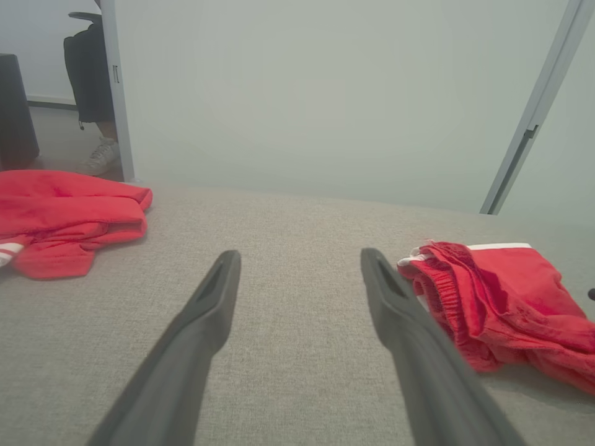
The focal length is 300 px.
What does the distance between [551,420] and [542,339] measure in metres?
0.057

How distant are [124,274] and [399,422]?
9.70 inches

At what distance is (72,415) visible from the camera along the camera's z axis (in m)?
0.167

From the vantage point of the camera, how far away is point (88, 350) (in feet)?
0.665

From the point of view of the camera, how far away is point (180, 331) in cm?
7.1

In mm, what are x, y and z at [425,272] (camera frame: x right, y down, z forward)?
(110, 42, 257)

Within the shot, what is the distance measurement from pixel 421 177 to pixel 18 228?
795mm

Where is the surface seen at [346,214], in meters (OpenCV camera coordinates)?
(0.071, -0.012, 0.437)

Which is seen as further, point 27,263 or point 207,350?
point 27,263

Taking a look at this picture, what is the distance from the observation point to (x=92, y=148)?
1.751 m

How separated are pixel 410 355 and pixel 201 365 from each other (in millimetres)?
48

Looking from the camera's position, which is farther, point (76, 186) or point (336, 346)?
point (76, 186)

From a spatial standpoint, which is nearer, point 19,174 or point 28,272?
point 28,272

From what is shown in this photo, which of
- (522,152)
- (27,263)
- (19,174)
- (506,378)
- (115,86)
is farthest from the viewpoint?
(522,152)

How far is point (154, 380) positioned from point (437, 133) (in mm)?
823

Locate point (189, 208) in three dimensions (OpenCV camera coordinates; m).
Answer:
(-0.141, -0.019, 0.402)

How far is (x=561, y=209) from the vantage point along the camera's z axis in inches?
33.72

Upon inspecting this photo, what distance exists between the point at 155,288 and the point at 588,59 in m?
0.995

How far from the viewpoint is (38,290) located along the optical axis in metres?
0.244

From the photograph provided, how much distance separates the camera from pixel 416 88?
2.295ft

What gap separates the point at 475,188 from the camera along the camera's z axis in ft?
2.691

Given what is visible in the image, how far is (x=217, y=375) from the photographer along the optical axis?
0.197m

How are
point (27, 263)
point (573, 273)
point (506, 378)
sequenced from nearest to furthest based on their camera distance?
point (506, 378) → point (27, 263) → point (573, 273)
